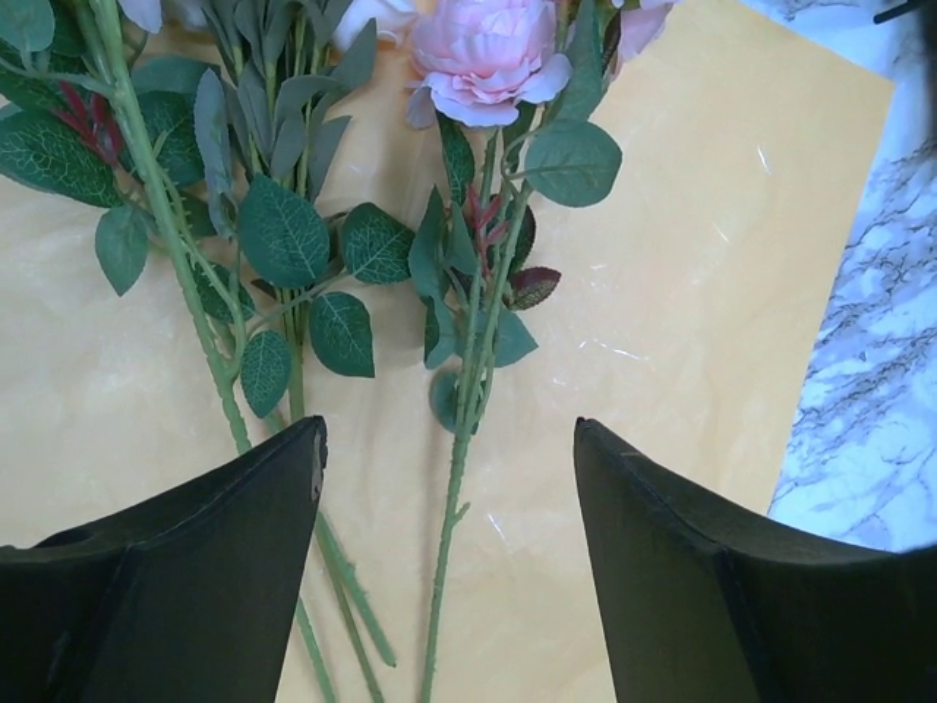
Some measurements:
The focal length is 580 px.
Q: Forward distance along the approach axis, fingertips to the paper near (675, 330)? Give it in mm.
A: approximately 130mm
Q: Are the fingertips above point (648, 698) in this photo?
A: yes
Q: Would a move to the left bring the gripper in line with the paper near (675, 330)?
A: no
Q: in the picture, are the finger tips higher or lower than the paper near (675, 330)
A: lower
